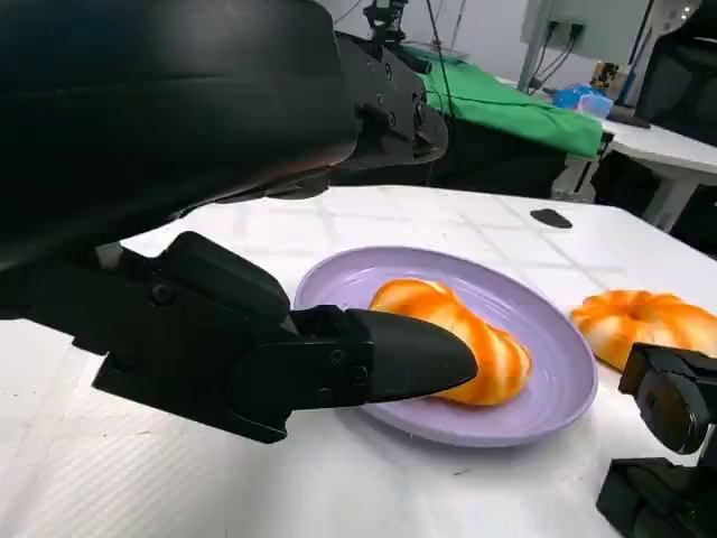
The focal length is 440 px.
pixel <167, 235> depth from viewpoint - 380 millimetres
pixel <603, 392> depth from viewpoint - 307 millimetres
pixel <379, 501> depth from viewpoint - 205 millimetres
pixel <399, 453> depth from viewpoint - 231 millimetres
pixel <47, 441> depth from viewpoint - 200 millimetres
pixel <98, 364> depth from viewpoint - 244 millimetres
